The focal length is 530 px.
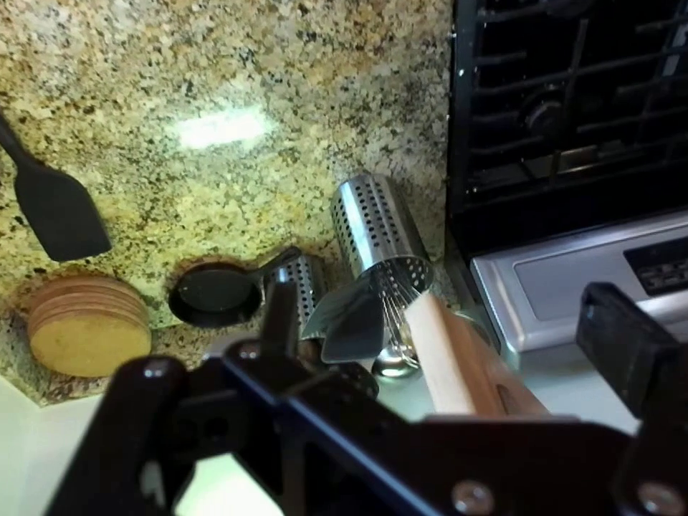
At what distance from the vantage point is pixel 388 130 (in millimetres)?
796

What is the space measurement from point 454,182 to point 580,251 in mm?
237

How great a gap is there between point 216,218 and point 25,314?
407 mm

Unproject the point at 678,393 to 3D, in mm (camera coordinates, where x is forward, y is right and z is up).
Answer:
(95, 60, -25)

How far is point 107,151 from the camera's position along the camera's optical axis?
733 millimetres

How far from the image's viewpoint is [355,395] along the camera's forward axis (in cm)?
9.3

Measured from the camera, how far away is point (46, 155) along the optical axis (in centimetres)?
72.1

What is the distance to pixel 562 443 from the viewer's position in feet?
0.297

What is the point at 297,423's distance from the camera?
91 mm

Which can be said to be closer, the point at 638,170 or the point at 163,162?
the point at 163,162

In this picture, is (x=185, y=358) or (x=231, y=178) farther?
(x=185, y=358)

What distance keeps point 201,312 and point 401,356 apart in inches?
16.78

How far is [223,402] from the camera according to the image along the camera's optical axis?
0.112 metres

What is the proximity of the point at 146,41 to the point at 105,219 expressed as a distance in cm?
31.0

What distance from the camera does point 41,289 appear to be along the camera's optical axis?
901 mm

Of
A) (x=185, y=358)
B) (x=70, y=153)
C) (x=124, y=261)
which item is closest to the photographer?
(x=70, y=153)

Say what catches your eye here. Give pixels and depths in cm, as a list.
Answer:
- spatula (57, 208): 78.5 cm

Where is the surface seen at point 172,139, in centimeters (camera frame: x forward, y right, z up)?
(73.9, -24.1, 16.7)
